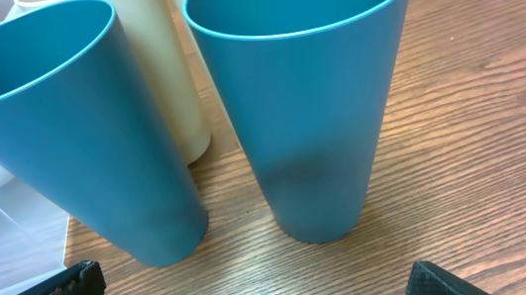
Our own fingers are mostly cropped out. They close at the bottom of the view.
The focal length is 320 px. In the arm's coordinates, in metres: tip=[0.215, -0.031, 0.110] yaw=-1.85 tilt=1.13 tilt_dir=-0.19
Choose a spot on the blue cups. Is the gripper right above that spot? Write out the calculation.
Blue cups: pixel (65, 135)
Spot straight below the gripper: below the picture
Offset right in the picture ≈ -0.076 m
Offset up in the picture ≈ 0.061 m
Picture right, in the arm's axes = (cos(yaw), sin(yaw)) = (cos(-1.85), sin(-1.85)) = (-0.276, -0.961)
Picture up, in the arm's axes = (-sin(yaw), cos(yaw)) = (0.961, -0.276)
Move = offset right × picture right + offset up × picture up = -0.076 × (-0.276, -0.961) + 0.061 × (0.961, -0.276) = (0.080, 0.056) m
Target = tip + move = (0.215, -0.031) + (0.080, 0.056) = (0.295, 0.025) m
Length of the move = √(0.080² + 0.056²) = 0.098 m
Lined up (within 0.02 m)? 0.098 ≥ 0.02, so no
